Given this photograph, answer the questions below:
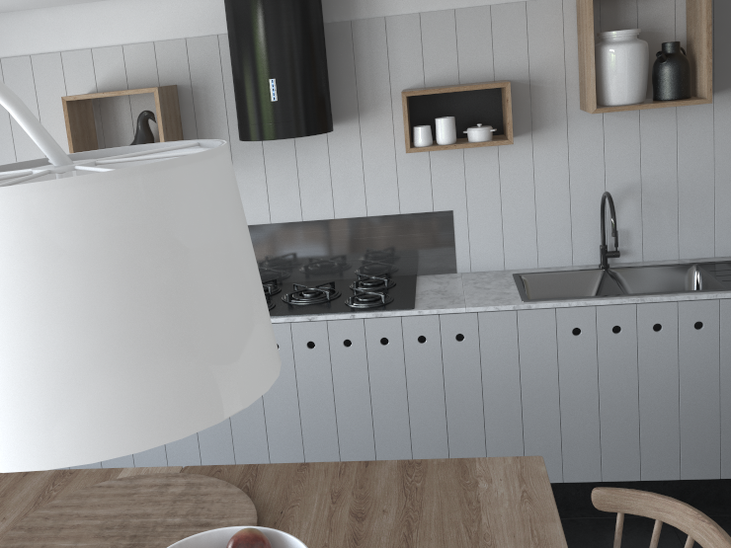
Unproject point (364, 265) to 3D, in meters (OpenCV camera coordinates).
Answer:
(-0.01, -0.04, 4.12)

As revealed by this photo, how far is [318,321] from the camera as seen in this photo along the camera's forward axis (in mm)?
3612

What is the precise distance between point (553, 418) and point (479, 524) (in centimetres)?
176

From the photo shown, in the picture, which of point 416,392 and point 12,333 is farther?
point 416,392

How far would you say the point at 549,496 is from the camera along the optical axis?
2.05 meters

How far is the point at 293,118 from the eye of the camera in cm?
358

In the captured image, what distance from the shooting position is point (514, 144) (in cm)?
394

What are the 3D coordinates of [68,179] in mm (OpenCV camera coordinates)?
(-295, -94, 845)

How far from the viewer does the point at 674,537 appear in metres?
3.48

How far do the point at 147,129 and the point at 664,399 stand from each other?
97.5 inches

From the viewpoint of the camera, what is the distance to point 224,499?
2.10 meters

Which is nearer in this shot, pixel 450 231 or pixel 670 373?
pixel 670 373

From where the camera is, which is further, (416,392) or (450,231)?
(450,231)

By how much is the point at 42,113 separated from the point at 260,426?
1.82 meters

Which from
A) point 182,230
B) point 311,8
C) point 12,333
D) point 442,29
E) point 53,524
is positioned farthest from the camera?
point 442,29

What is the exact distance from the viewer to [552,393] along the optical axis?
3.61m

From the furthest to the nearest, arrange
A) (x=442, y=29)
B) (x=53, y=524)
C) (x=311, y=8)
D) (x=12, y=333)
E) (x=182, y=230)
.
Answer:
1. (x=442, y=29)
2. (x=311, y=8)
3. (x=53, y=524)
4. (x=182, y=230)
5. (x=12, y=333)

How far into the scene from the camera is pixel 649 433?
3625 mm

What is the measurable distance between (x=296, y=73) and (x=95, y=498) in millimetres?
1996

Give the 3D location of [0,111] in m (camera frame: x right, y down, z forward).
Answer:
(-1.76, -0.78, 4.07)

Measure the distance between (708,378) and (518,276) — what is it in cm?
87

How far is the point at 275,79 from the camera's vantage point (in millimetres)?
3529

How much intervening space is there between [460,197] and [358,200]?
18.5 inches
